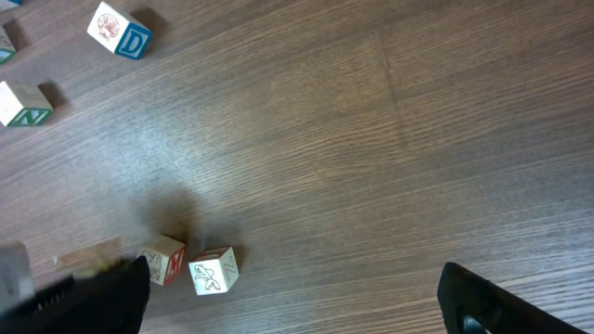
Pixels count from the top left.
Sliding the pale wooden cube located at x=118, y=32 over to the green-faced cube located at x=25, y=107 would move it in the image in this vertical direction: down.
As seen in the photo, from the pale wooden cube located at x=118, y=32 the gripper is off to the right.
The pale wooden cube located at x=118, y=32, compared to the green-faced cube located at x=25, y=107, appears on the right side in the image.
